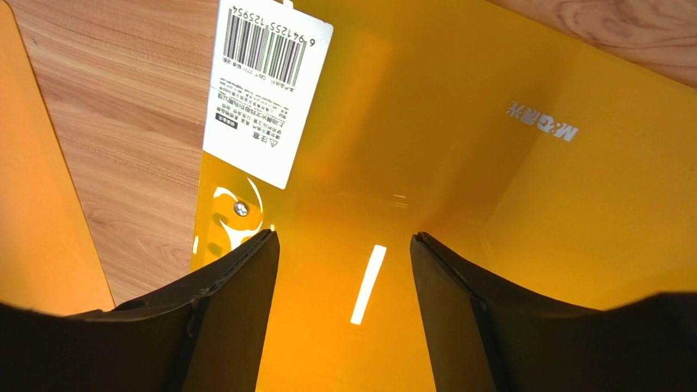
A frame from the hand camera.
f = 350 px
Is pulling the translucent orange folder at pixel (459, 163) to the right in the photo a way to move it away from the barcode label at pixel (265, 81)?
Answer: Yes.
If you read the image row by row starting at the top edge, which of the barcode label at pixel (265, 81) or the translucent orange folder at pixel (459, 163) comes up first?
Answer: The barcode label.
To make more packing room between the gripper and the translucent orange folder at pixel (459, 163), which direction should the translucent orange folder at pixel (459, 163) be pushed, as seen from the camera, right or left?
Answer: Right.
